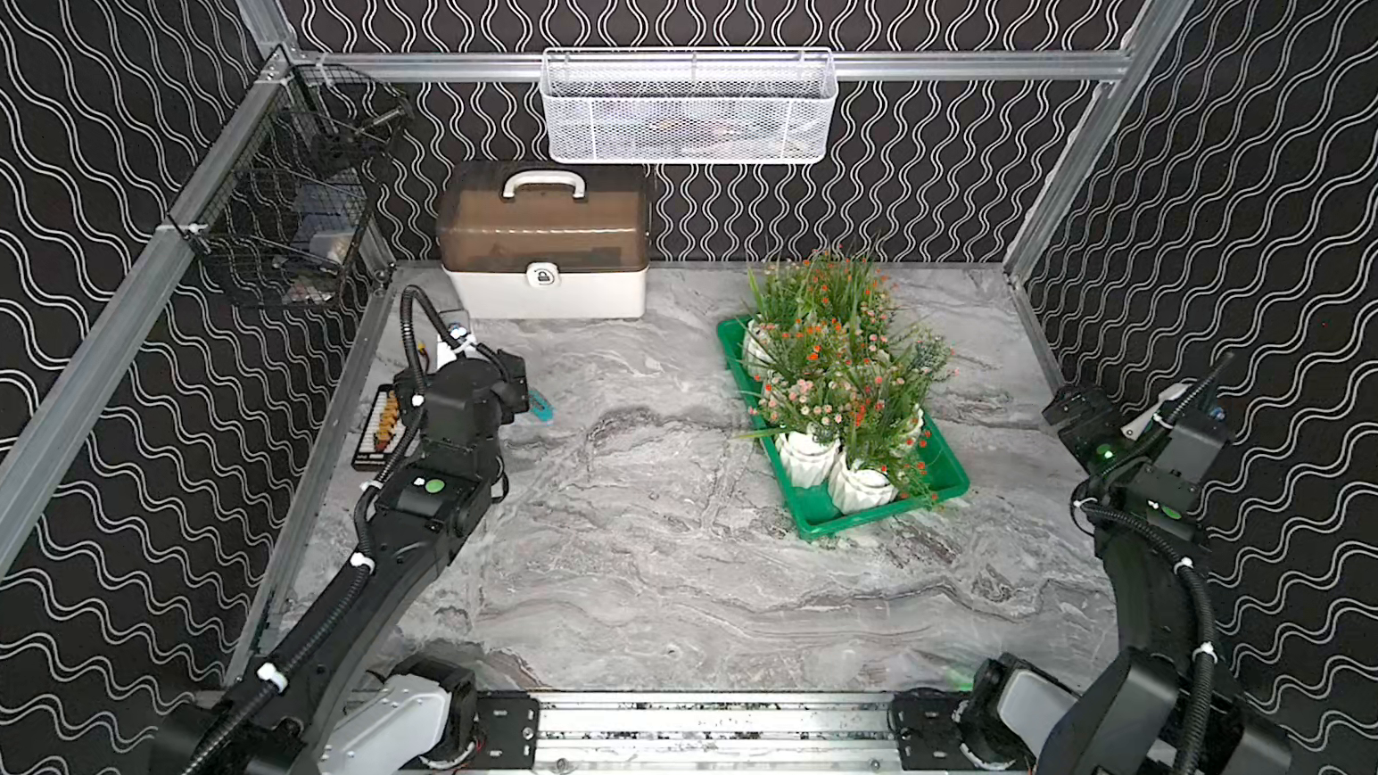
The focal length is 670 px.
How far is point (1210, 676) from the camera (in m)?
0.432
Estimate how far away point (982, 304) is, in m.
1.169
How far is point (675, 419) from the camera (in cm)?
102.5
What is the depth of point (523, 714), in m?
0.770
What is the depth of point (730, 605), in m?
0.849
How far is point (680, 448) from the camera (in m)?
0.994
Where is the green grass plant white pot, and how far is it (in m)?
(783, 302), 1.005 m
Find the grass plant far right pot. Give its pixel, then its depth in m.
(878, 457), 0.882 m
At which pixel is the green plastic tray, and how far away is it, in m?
(939, 465), 0.904 m
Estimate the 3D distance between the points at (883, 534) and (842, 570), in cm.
8.3
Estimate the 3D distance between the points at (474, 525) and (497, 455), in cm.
7.0
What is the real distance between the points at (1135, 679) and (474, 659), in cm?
68.2
